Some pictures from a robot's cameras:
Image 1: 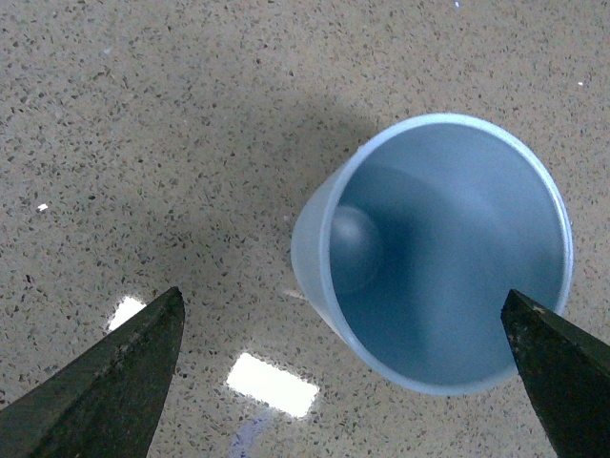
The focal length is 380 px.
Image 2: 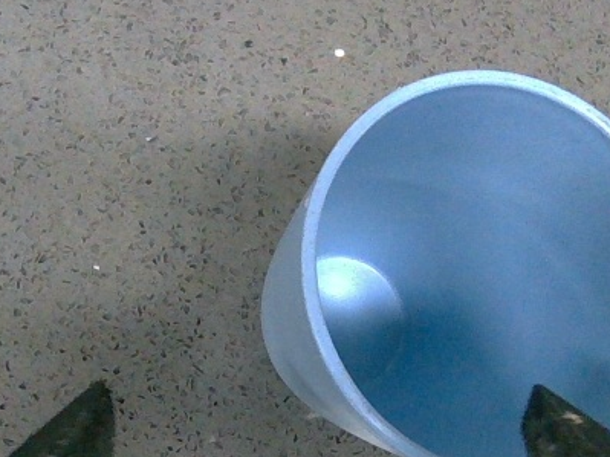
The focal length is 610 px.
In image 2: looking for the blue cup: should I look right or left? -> right
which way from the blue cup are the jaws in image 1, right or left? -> left
